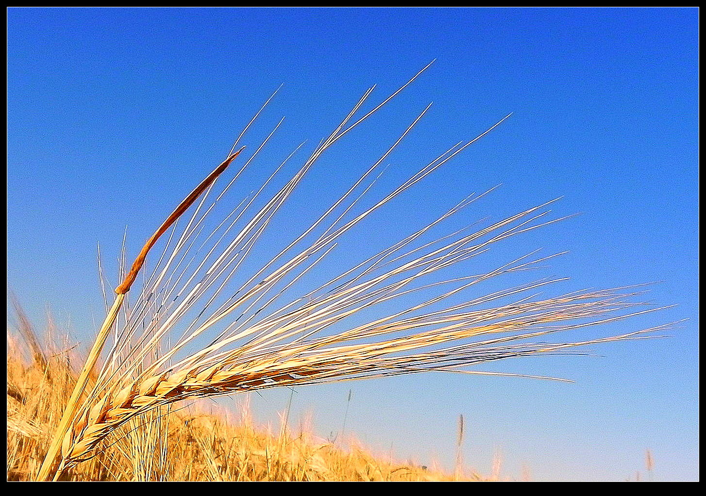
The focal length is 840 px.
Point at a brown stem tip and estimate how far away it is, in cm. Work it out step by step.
Location: (170, 222)
Opposite edges: (115, 290), (243, 147)
Size in pixels = sqrt((243 - 115)**2 + (290 - 147)**2) = 192 px
Physical size ~ 5.6 cm
Distance = focal length * physical size / size in pixels = 840 * 5.6 / 192 = 24.5 cm
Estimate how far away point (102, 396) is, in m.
0.255
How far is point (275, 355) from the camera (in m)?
0.240
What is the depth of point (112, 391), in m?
0.252
